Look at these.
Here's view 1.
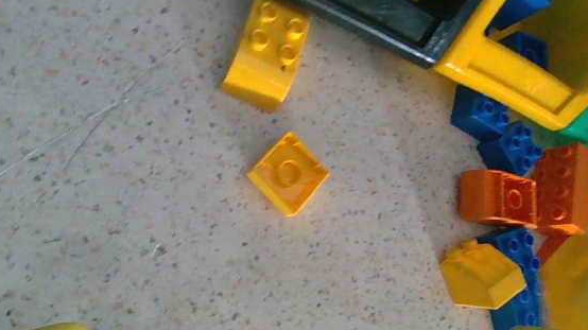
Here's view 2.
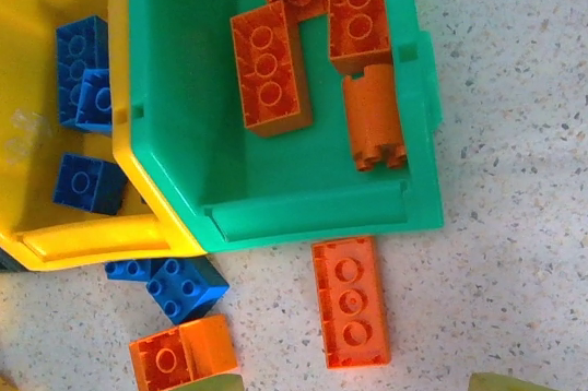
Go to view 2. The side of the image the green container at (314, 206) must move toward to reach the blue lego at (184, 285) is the left.
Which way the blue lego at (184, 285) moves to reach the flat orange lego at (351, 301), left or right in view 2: right.
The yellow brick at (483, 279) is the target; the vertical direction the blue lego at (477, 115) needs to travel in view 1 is down.
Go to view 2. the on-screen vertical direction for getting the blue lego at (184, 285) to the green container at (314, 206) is up
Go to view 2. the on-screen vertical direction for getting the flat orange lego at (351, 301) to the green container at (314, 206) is up
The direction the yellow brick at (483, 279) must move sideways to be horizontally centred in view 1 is left.
